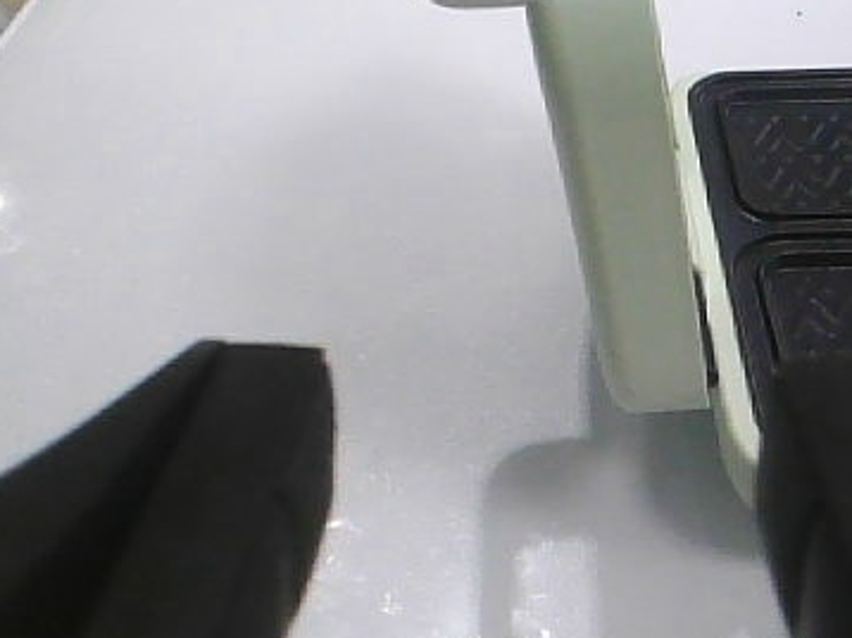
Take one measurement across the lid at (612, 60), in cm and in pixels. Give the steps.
Actual size ≈ 3.0 cm
Opposite edges: (540, 73), (657, 53)
Apparent size = √((657 - 540)² + (73 - 53)²) = 119 px
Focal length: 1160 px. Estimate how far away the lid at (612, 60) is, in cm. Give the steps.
Distance from the camera = focal length · actual size / apparent size = 1160 · 3.0 / 119 = 29.2 cm
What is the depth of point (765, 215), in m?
0.492
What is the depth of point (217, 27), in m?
0.754
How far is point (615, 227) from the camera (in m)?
0.314
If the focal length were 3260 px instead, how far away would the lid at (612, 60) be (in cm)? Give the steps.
Distance from the camera = focal length · actual size / apparent size = 3260 · 3.0 / 119 = 82.2 cm
